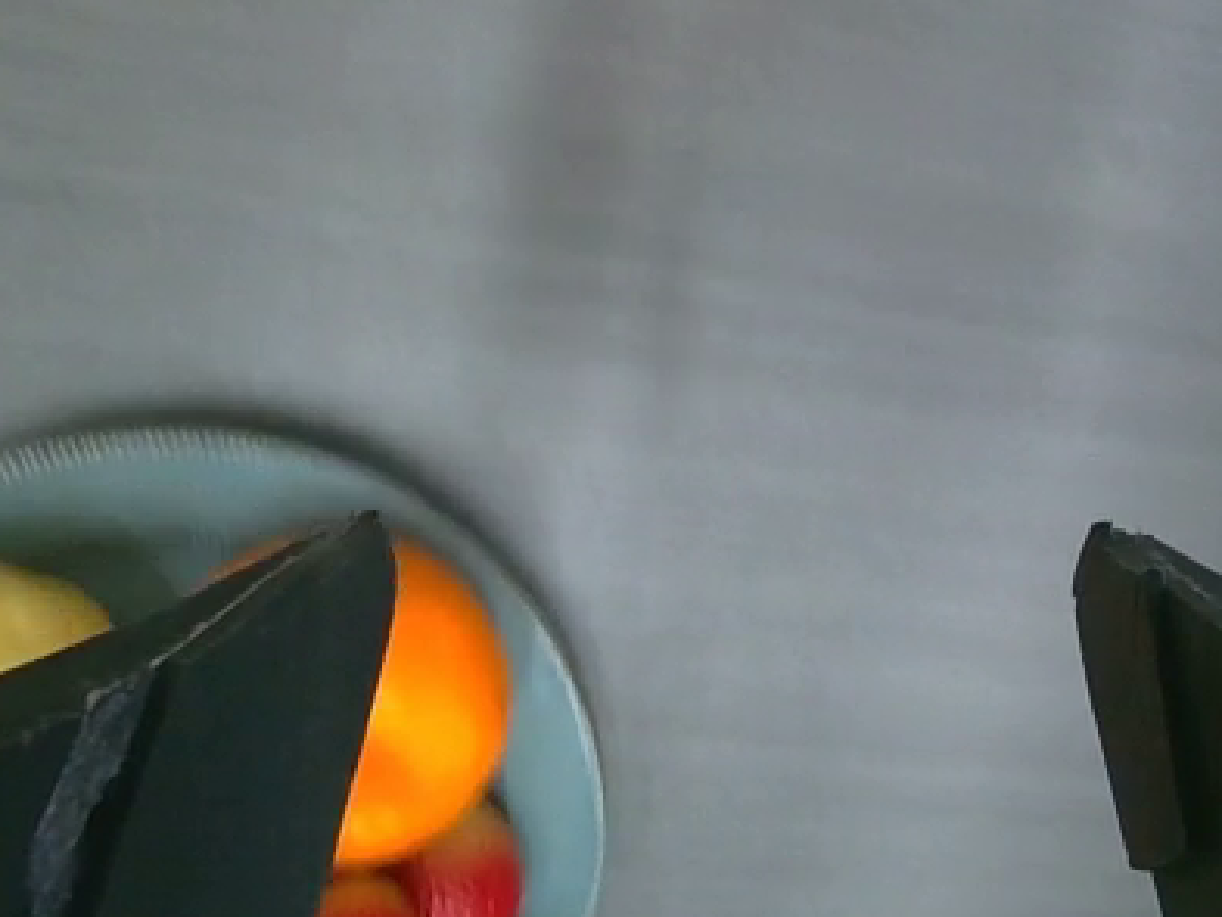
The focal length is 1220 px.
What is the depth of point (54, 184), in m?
0.296
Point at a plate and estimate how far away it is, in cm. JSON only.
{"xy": [129, 511], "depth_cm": 30.1}
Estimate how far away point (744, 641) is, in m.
0.351
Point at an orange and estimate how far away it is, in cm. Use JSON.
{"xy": [439, 707], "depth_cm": 26.7}
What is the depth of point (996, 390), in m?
0.349
